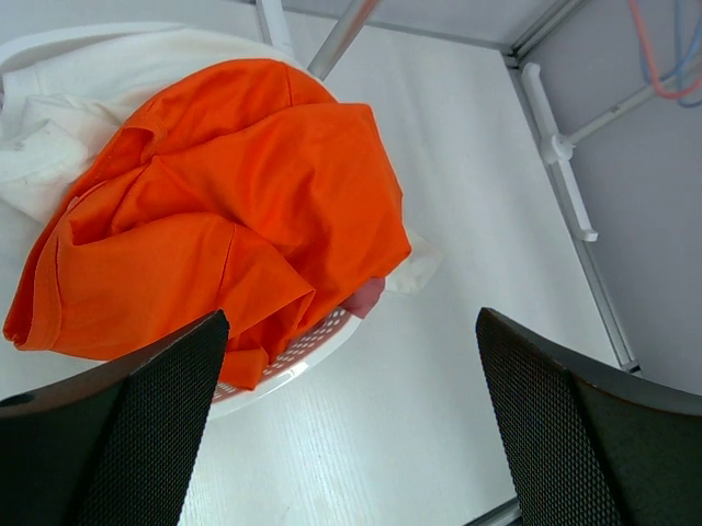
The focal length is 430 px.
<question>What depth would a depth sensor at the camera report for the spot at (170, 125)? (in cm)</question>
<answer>30.3</answer>
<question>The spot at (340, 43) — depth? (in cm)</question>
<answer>44.4</answer>
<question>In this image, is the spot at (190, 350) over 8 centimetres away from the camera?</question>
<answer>yes</answer>
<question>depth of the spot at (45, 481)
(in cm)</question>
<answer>6.3</answer>
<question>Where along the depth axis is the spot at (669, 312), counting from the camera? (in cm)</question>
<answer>71.1</answer>
